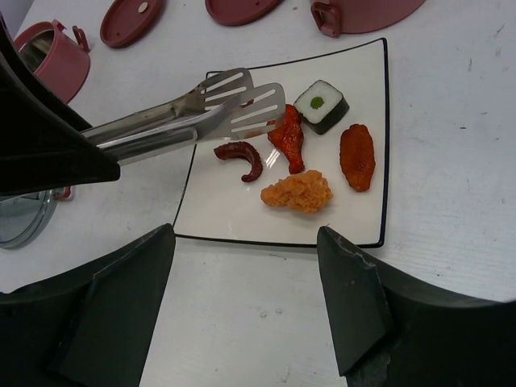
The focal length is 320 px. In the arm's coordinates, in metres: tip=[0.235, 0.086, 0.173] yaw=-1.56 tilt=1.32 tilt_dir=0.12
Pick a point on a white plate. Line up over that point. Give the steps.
White plate: at (221, 207)
Where the gripper would land: (320, 282)
Gap right in the picture ≈ -0.098 m
Gap up in the picture ≈ 0.082 m
Picture right, in the arm's axes = (cos(yaw), sin(yaw)) = (cos(-1.56), sin(-1.56)) = (0.011, -1.000)
Picture up, in the arm's axes = (-sin(yaw), cos(yaw)) = (1.000, 0.011)
Move = gap right × picture right + gap up × picture up = -0.098 × (0.011, -1.000) + 0.082 × (1.000, 0.011) = (0.081, 0.099) m
New position = tip + move = (0.235, 0.086) + (0.081, 0.099) = (0.316, 0.185) m
Length of the move = √(0.081² + 0.099²) = 0.128 m
Lined up to begin with (within 0.02 m)? 0.128 ≥ 0.02, so no
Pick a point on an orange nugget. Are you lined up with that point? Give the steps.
Orange nugget: at (357, 149)
Where the gripper would land: (320, 282)
Gap right in the picture ≈ 0.049 m
Gap up in the picture ≈ 0.111 m
Picture right, in the arm's axes = (cos(yaw), sin(yaw)) = (cos(-1.56), sin(-1.56)) = (0.011, -1.000)
Picture up, in the arm's axes = (-sin(yaw), cos(yaw)) = (1.000, 0.011)
Move = gap right × picture right + gap up × picture up = 0.049 × (0.011, -1.000) + 0.111 × (1.000, 0.011) = (0.112, -0.048) m
New position = tip + move = (0.235, 0.086) + (0.112, -0.048) = (0.347, 0.038) m
Length of the move = √(0.112² + (-0.048)²) = 0.122 m
Lined up (within 0.02 m)? 0.122 ≥ 0.02, so no
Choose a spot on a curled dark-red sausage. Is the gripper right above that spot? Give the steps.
Curled dark-red sausage: at (240, 149)
Where the gripper would land: (320, 282)
Gap right in the picture ≈ -0.070 m
Gap up in the picture ≈ 0.141 m
Picture right, in the arm's axes = (cos(yaw), sin(yaw)) = (cos(-1.56), sin(-1.56)) = (0.011, -1.000)
Picture up, in the arm's axes = (-sin(yaw), cos(yaw)) = (1.000, 0.011)
Move = gap right × picture right + gap up × picture up = -0.070 × (0.011, -1.000) + 0.141 × (1.000, 0.011) = (0.140, 0.072) m
New position = tip + move = (0.235, 0.086) + (0.140, 0.072) = (0.375, 0.158) m
Length of the move = √(0.140² + 0.072²) = 0.157 m
Lined up (within 0.02 m)? 0.157 ≥ 0.02, so no
